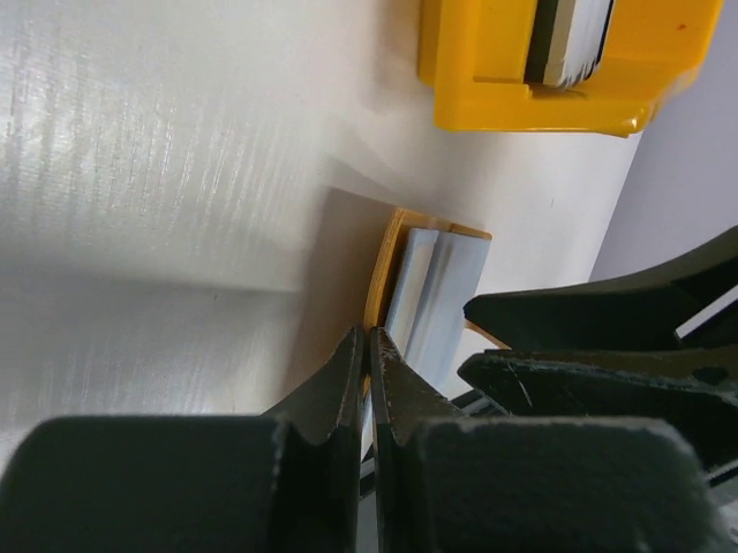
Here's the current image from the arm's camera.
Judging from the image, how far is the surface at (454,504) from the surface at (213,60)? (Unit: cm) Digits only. 10.9
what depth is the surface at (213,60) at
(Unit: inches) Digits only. 4.1
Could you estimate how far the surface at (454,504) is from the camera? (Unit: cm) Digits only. 2.9
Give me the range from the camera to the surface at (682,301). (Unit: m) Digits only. 0.184
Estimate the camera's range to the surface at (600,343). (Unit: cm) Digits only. 20.1
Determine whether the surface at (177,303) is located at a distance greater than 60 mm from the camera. yes
